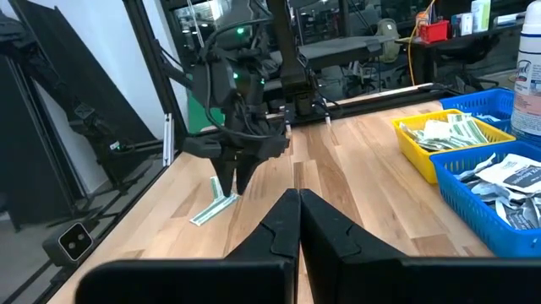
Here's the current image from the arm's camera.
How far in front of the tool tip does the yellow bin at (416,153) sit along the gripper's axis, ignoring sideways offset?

About 0.277 meters.

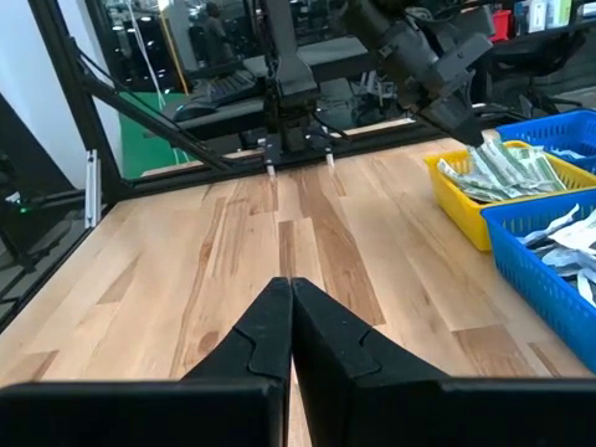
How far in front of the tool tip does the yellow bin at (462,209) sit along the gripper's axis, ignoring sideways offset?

About 0.277 meters.

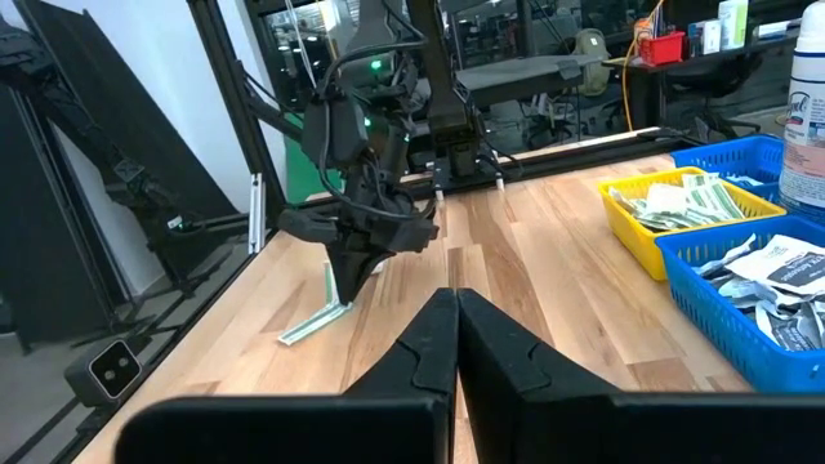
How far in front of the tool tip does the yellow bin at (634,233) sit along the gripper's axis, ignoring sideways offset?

About 0.277 meters.

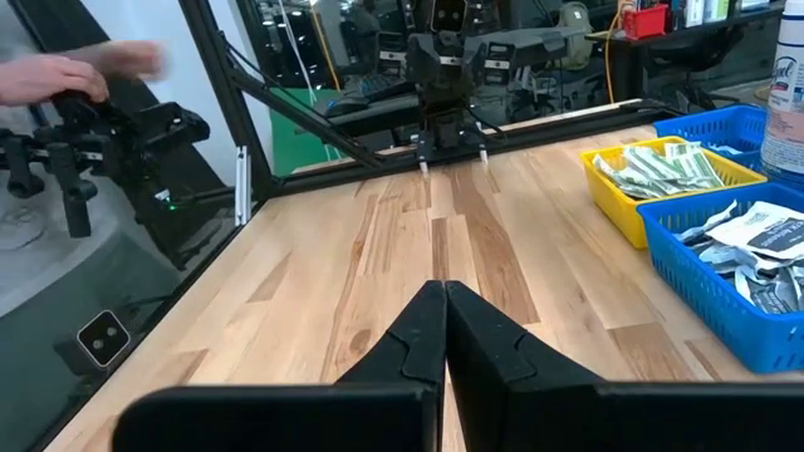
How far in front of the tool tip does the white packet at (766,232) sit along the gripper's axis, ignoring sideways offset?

About 0.159 meters.

